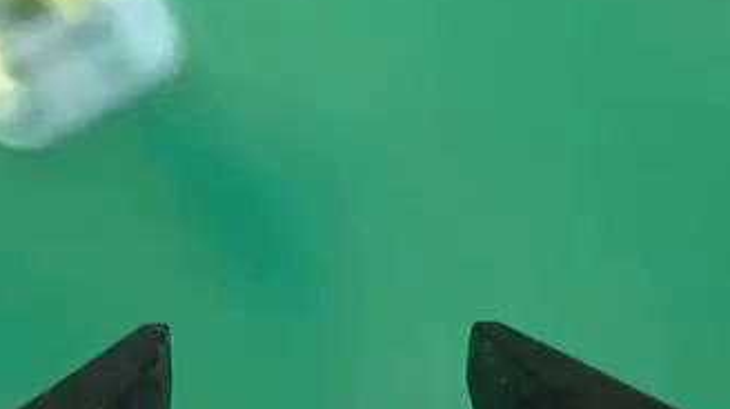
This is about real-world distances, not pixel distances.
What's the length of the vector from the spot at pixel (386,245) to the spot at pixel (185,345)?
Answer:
Approximately 10.7 cm
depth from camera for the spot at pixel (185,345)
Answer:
Approximately 33.3 cm
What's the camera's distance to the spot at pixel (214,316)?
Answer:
Approximately 33.8 cm
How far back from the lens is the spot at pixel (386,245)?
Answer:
Approximately 35.0 cm
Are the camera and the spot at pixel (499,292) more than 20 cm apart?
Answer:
Yes
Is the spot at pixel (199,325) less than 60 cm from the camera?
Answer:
Yes
